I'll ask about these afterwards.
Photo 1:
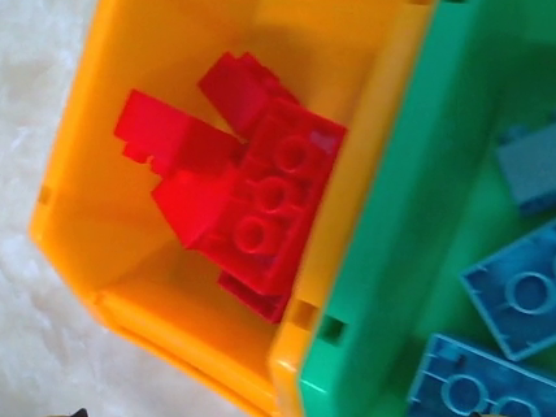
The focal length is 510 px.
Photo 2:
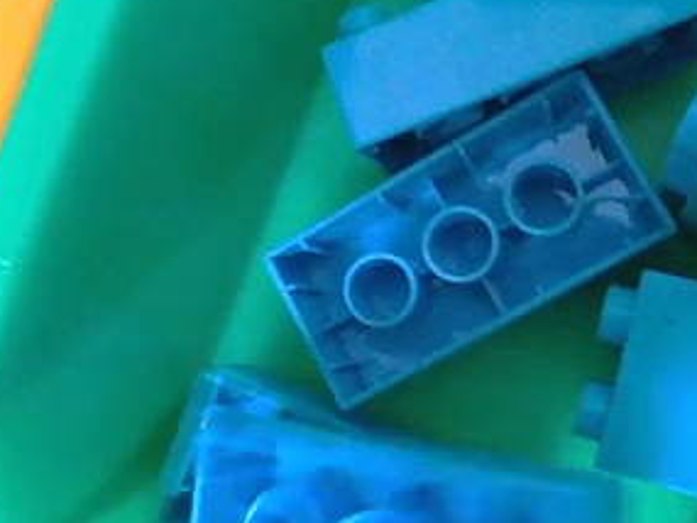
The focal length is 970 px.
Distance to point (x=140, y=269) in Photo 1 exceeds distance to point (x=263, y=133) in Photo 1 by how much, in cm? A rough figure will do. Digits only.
5
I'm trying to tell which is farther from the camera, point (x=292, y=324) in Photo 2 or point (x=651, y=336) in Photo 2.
point (x=292, y=324) in Photo 2
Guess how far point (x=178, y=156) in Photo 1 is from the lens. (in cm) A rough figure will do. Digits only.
18
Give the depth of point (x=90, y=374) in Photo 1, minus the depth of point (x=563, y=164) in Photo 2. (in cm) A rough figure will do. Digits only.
12
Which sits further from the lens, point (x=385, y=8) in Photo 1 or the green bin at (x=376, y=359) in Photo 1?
point (x=385, y=8) in Photo 1
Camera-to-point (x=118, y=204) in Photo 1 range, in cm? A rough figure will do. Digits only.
21
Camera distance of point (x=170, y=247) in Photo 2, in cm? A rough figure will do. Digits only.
16
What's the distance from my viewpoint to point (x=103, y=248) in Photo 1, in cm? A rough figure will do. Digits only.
21
